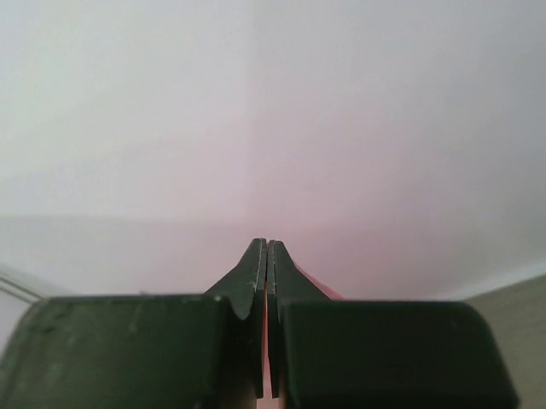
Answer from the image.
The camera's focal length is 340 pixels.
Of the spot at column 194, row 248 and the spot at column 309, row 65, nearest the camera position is the spot at column 309, row 65.
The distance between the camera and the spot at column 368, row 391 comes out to 1 inch.
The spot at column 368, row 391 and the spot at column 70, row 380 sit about 1 inch from each other.
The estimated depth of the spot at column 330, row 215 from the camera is 22 inches.
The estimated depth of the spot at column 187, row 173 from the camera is 21 inches.
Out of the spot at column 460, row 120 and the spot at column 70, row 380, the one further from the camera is the spot at column 460, row 120.
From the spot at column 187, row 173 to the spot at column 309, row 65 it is 10 inches.
